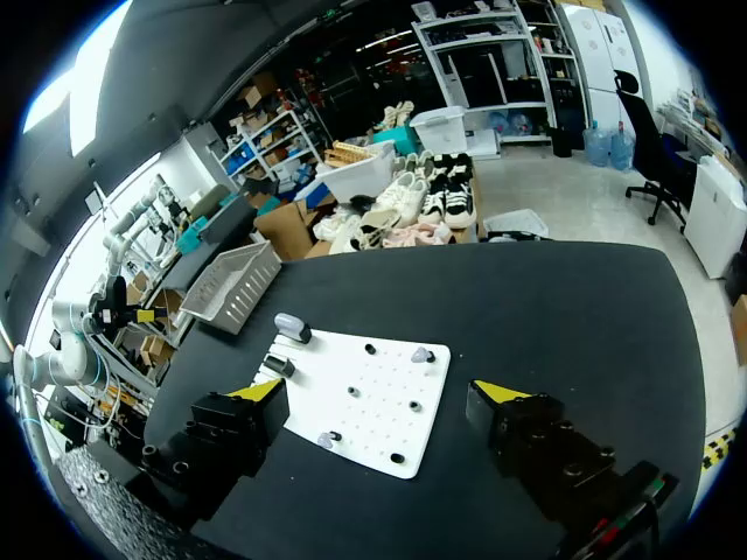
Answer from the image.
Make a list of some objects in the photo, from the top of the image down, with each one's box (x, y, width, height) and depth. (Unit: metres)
1. white plastic bin: [410, 106, 58, 48]; 1.089 m
2. white plastic bin: [316, 140, 80, 63]; 1.137 m
3. cardboard box: [264, 148, 23, 19]; 3.325 m
4. black sneaker: [418, 174, 30, 51]; 0.849 m
5. black sneaker: [444, 177, 32, 52]; 0.777 m
6. white sneaker: [397, 180, 31, 48]; 0.923 m
7. cardboard box: [254, 204, 59, 56]; 1.630 m
8. white sneaker: [343, 209, 57, 43]; 0.829 m
9. cardboard box: [305, 240, 26, 19]; 1.097 m
10. light gray plastic basket: [181, 242, 99, 93]; 0.675 m
11. white pegboard: [268, 330, 183, 148]; 0.266 m

